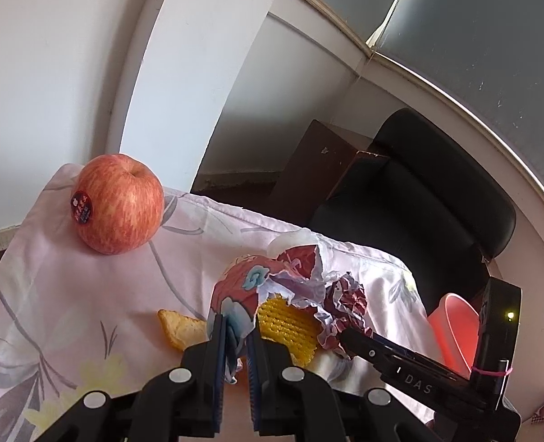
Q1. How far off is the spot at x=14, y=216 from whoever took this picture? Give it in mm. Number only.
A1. 522

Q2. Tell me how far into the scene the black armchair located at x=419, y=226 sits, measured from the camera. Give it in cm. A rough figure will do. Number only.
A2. 108

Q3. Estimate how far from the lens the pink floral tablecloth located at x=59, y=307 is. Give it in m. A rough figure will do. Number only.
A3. 0.14

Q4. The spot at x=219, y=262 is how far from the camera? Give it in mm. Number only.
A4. 260

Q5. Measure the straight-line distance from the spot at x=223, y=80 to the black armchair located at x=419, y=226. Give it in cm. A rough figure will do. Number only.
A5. 94

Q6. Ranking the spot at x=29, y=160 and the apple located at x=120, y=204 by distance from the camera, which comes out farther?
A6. spot at x=29, y=160

